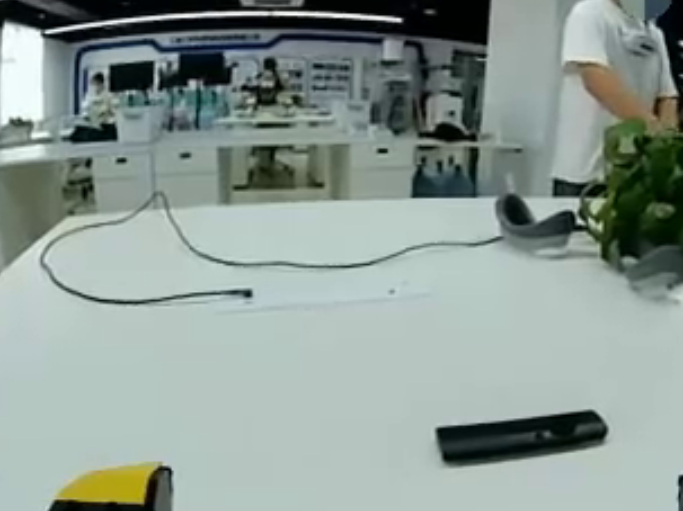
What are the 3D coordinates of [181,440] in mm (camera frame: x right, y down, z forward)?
(-143, 157, 374)

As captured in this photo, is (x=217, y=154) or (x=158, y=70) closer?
(x=217, y=154)

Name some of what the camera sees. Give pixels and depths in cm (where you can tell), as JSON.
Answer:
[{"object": "big white table", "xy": [316, 381], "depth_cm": 46.5}, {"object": "potted green plant", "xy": [668, 196], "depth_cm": 65.9}, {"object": "slim black remote control", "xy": [521, 437], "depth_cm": 34.8}, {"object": "black cable", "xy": [228, 264]}]

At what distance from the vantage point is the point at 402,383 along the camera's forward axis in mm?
458

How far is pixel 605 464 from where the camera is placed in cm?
31.9

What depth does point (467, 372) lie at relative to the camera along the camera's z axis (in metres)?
0.47

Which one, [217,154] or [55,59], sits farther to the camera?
[55,59]

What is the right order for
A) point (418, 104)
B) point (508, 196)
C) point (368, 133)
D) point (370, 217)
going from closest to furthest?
point (508, 196) < point (370, 217) < point (368, 133) < point (418, 104)

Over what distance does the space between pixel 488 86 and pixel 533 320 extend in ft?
11.20

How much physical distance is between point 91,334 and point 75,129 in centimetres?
320.8

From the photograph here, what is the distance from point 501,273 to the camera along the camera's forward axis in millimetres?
741

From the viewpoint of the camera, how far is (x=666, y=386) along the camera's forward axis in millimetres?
407

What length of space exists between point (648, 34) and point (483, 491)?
1.60 metres

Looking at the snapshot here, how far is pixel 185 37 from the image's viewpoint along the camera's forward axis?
561.2 centimetres

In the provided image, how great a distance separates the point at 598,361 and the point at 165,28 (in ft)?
21.45

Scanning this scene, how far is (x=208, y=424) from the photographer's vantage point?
1.303 ft

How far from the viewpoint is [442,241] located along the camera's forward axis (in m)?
0.89

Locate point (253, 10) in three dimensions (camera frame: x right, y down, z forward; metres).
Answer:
(-1.257, -3.124, 5.529)
